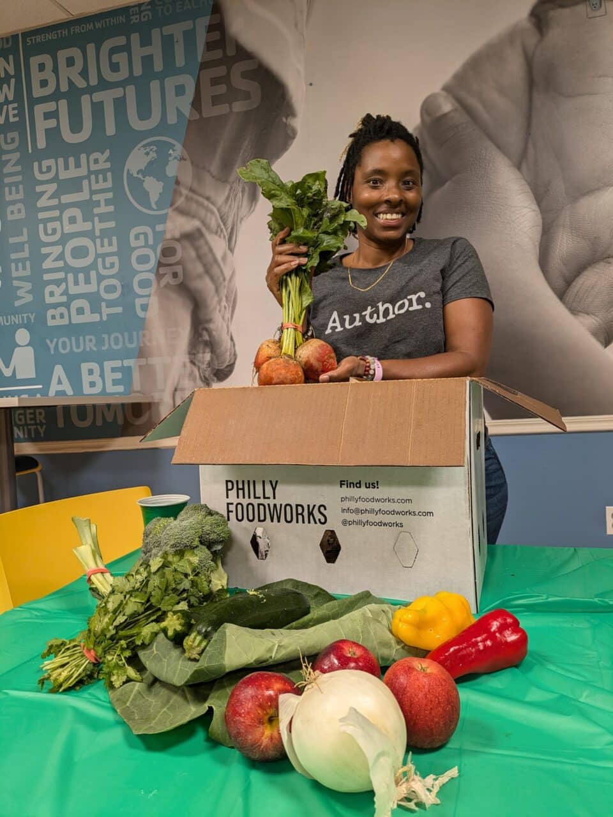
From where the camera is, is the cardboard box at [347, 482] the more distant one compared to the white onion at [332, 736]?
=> yep
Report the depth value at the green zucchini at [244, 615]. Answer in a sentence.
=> It's about 83.9cm away.
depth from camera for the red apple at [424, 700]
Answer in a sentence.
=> I'd estimate 69.0cm.
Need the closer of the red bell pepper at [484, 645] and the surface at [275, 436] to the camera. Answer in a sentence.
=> It looks like the red bell pepper at [484, 645] is nearer.
